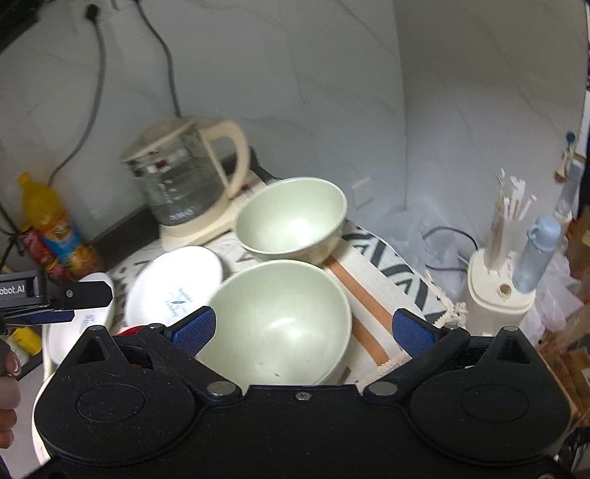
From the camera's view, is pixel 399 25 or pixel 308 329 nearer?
pixel 308 329

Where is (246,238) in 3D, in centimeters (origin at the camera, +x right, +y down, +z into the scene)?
(-7.8, -0.8, 36.7)

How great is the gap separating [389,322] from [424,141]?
2.515 feet

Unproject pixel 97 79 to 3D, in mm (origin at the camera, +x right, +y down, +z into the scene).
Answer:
(-403, -321, 345)

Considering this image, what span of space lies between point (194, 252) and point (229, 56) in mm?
422

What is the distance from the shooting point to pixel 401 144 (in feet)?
2.960

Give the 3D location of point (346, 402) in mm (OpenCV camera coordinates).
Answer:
(9, 35, 53)

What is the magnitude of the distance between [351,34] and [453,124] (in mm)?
401

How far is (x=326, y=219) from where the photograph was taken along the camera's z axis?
0.387 m

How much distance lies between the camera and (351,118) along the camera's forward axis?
0.735 m

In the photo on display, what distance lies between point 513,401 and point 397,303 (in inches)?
10.51

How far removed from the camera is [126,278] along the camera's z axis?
443 millimetres

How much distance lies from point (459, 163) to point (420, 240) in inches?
13.09

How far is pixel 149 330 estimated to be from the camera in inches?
3.23

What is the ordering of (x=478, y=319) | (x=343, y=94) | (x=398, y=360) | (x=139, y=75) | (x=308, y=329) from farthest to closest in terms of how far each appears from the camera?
(x=343, y=94), (x=478, y=319), (x=139, y=75), (x=308, y=329), (x=398, y=360)

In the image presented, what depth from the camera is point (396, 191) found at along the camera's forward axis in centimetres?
101.8

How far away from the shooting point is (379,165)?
0.896 meters

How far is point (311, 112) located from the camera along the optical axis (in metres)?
0.657

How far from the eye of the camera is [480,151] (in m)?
0.658

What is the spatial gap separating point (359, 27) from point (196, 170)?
1.997 feet

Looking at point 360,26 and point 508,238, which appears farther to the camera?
point 360,26

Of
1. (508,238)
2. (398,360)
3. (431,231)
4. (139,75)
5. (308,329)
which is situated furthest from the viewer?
(431,231)

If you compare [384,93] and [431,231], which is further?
[431,231]
